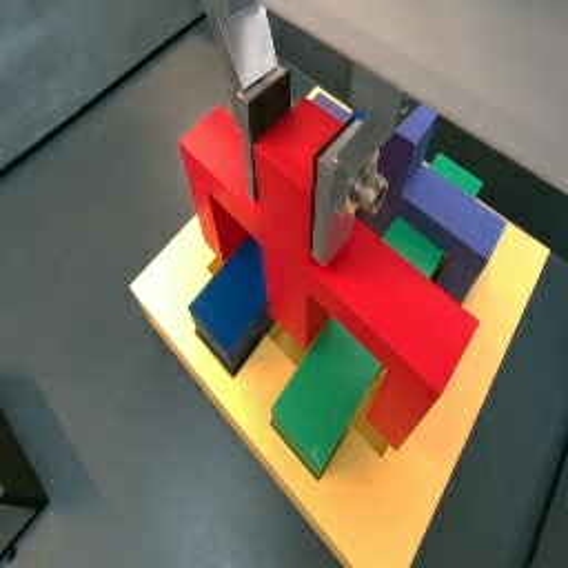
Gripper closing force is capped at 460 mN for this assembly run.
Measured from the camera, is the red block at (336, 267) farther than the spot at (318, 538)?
no
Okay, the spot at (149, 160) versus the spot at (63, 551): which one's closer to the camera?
the spot at (63, 551)
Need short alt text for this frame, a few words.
Gripper over colored interlocking blocks
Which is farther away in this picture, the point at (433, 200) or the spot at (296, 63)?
the spot at (296, 63)
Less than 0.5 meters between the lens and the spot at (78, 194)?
yes
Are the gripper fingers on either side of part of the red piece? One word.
Yes
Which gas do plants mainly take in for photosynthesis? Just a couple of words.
Carbon dioxide
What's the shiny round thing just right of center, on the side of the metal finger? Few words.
A metal bolt head
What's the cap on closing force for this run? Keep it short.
460 mN
